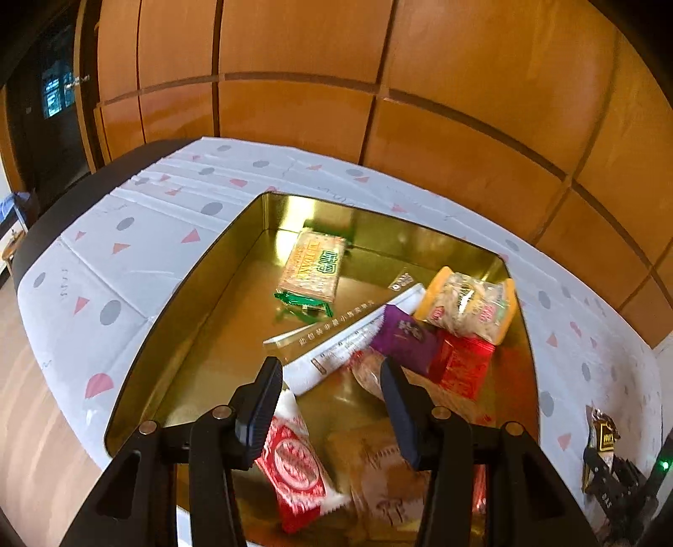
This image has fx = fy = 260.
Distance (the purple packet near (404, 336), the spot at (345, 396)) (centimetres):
6.2
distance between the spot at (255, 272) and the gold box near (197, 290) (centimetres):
7.1
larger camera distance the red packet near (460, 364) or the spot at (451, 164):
spot at (451, 164)
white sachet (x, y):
(345, 336)
